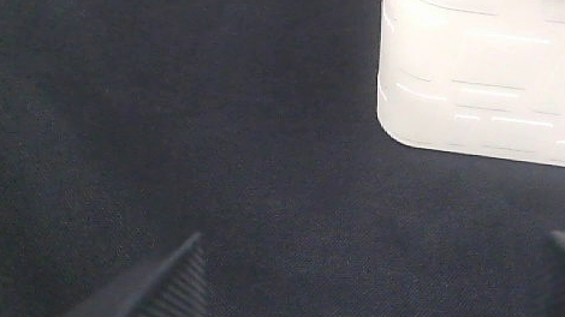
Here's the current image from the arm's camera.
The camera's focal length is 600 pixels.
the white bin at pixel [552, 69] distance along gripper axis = 0.236 m
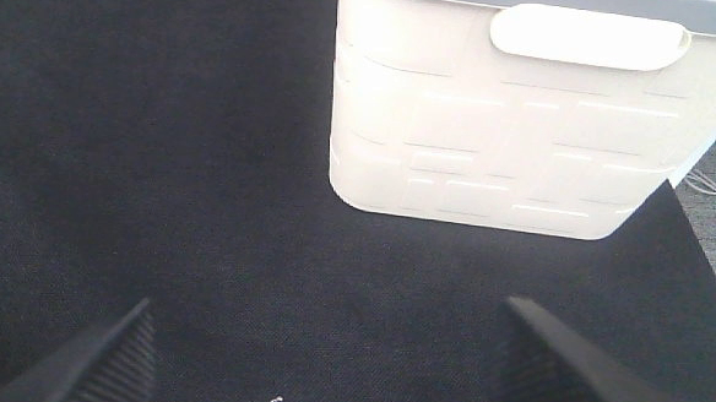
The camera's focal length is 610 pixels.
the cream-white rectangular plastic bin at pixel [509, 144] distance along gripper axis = 0.242 m
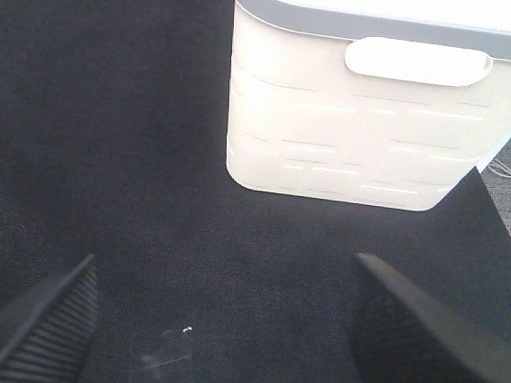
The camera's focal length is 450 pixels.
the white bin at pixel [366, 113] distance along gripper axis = 0.225 m
